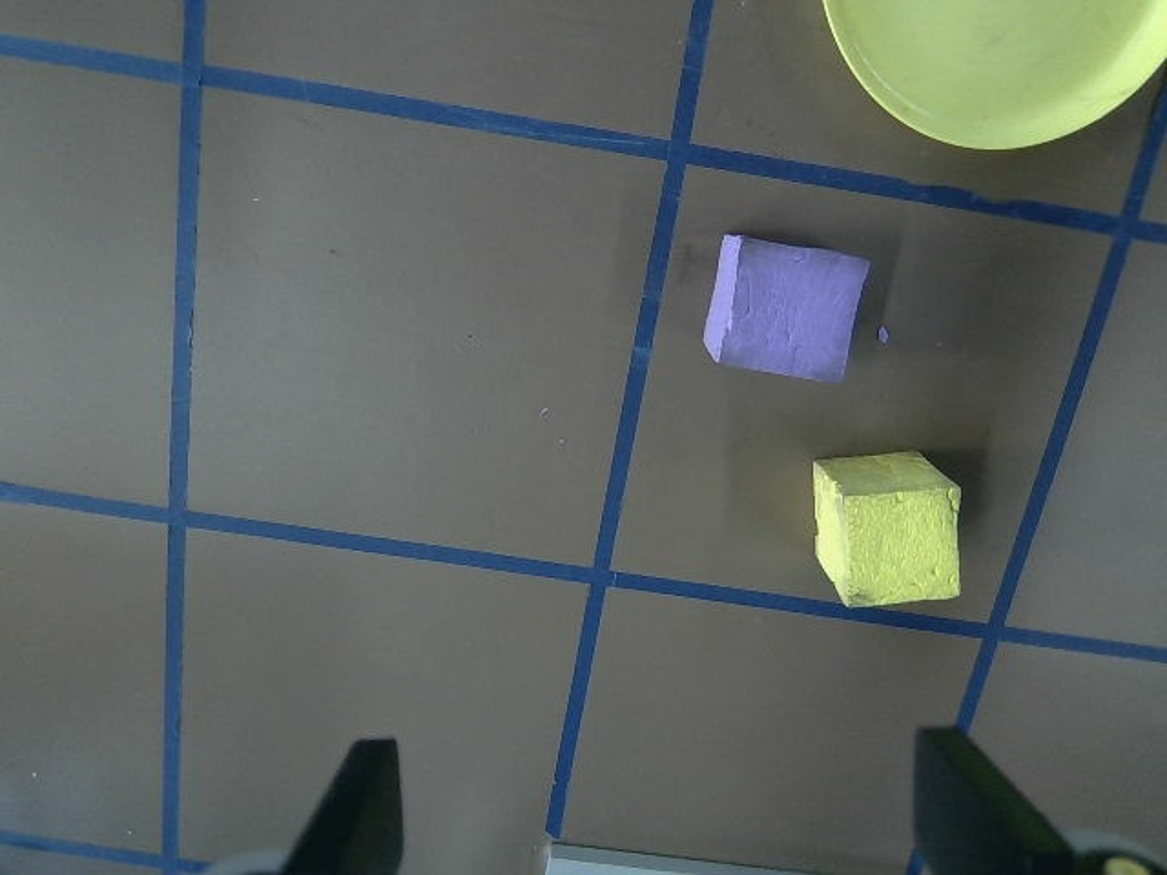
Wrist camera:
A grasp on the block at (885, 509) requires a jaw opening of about 7.2 cm.
